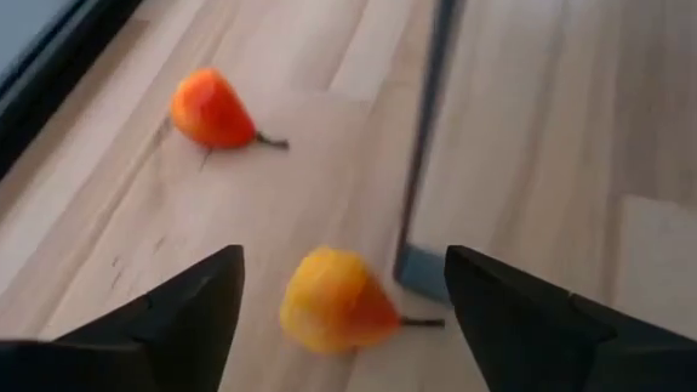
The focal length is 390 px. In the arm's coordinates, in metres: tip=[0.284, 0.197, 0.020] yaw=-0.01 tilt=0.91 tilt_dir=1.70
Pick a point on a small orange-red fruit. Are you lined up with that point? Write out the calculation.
Small orange-red fruit: at (333, 304)
Going straight down, the gripper lands at: (351, 275)
Error right in the picture ≈ -0.005 m
Error up in the picture ≈ -0.009 m
Picture right, in the arm's axes = (cos(yaw), sin(yaw)) = (cos(-0.01), sin(-0.01)) = (1.000, -0.010)
Picture up, in the arm's axes = (-sin(yaw), cos(yaw)) = (0.010, 1.000)
Move = error right · picture right + error up · picture up = -0.005 · (1.000, -0.010) + (-0.009) · (0.010, 1.000) = (-0.005, -0.009) m
New position = tip + move = (0.284, 0.197) + (-0.005, -0.009) = (0.279, 0.188) m
Length of the move = √((-0.005)² + (-0.009)²) = 0.010 m
Lined up (within 0.02 m)? 0.010 < 0.02, so yes
